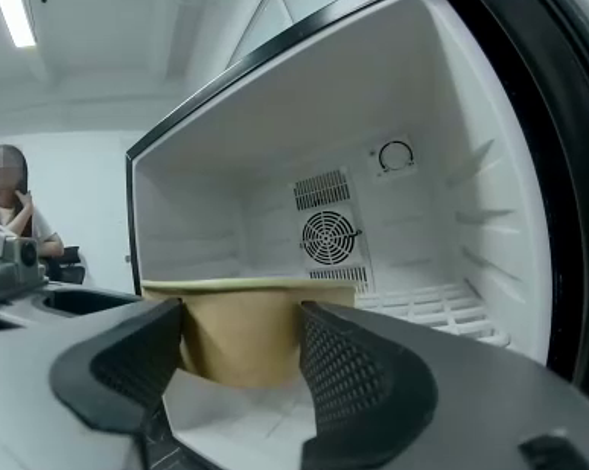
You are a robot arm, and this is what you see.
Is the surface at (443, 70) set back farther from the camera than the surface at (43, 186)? no
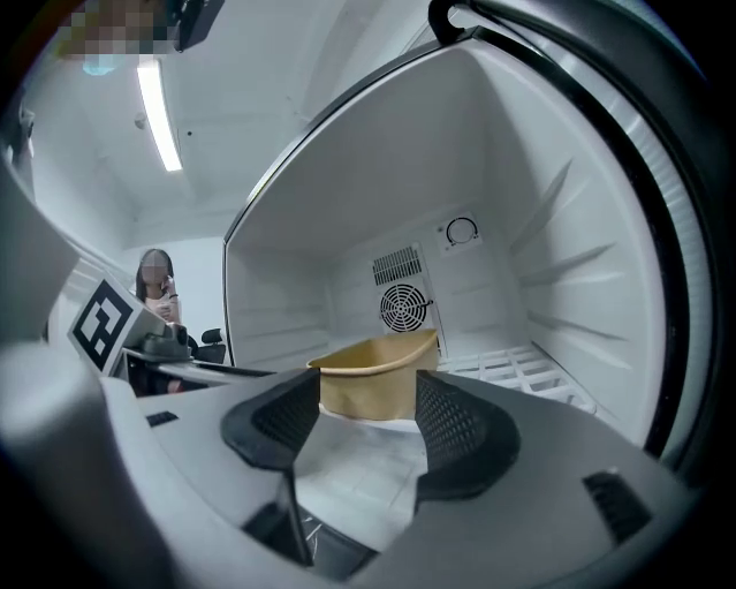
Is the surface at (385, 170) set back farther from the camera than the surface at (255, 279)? no
